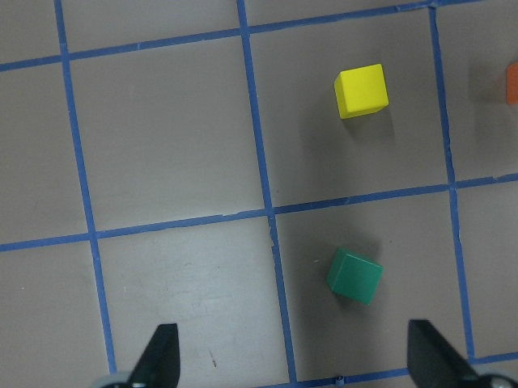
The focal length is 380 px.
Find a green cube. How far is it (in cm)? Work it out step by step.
Pixel: (353, 276)
Edge pixels: (331, 267), (377, 284)
Span in pixels = √((377 - 331)² + (284 - 267)²) = 49 px
Actual span ≈ 5.8 cm
Distance from the camera = focal length × actual span / span in pixels = 380 × 5.8 / 49 = 45.0 cm
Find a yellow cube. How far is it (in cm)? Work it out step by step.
Pixel: (360, 88)
Edge pixels: (336, 96), (385, 86)
Span in pixels = √((385 - 336)² + (96 - 86)²) = 50 px
Actual span ≈ 5.8 cm
Distance from the camera = focal length × actual span / span in pixels = 380 × 5.8 / 50 = 44.1 cm
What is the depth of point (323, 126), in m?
0.490
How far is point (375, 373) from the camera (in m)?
0.502
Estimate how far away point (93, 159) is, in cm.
49.6
